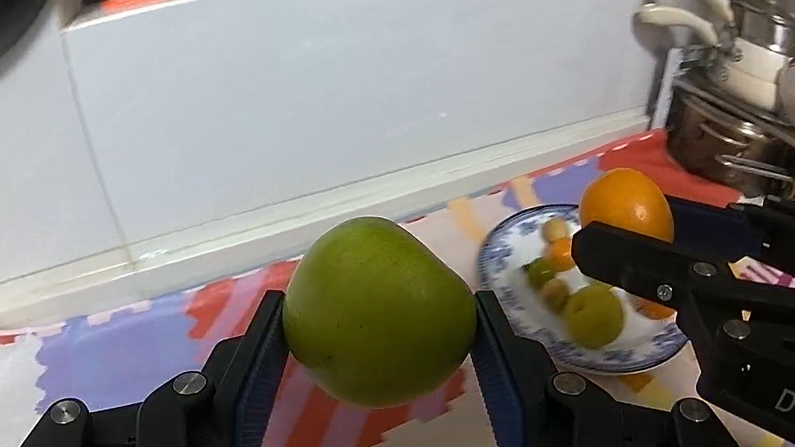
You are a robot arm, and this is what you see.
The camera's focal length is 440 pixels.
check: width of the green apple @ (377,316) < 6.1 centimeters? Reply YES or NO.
YES
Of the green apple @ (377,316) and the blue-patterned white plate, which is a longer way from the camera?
blue-patterned white plate
